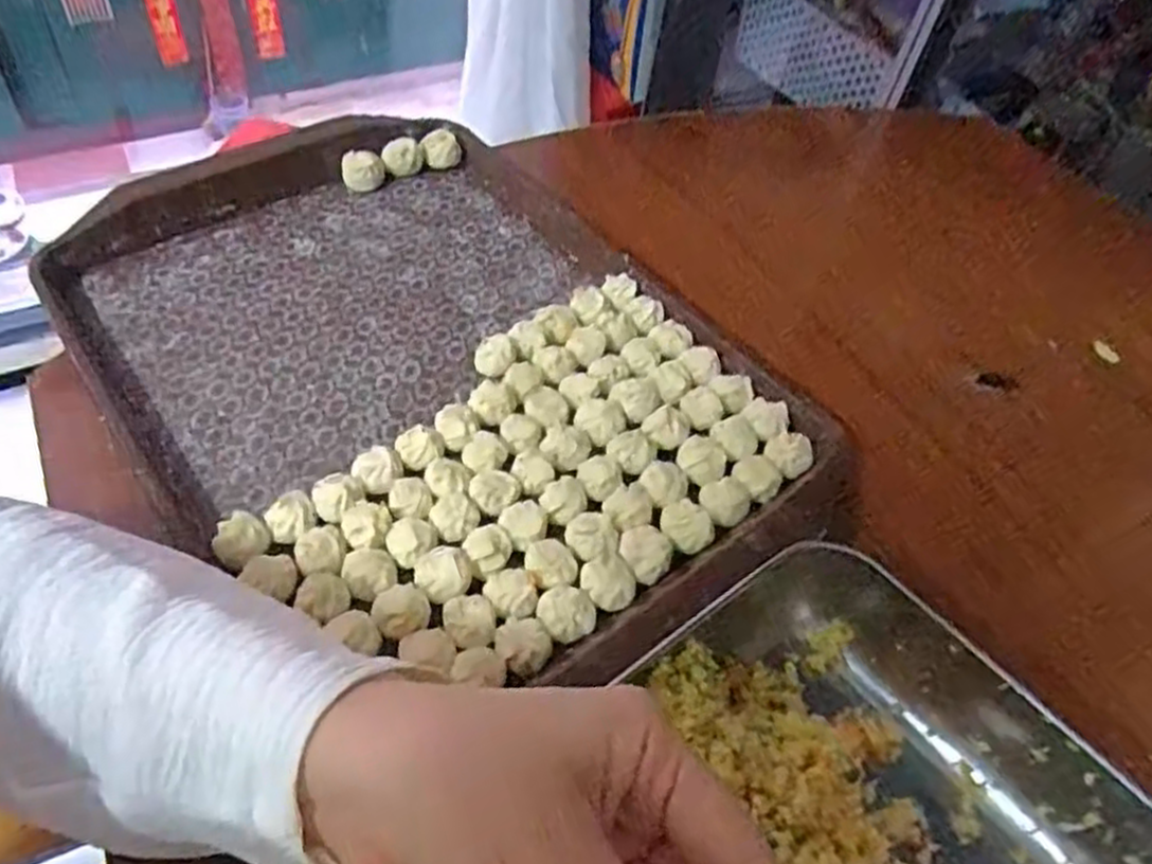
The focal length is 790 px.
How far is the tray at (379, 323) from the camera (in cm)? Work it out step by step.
Edge pixels: (55, 242), (828, 527)
Actual size ≈ 45.2 cm
Size in pixels = √((828 − 55)² + (527 − 242)²) = 824 px
Depth = focal length × actual size / size in pixels = 790 × 45.2 / 824 = 43.3 cm
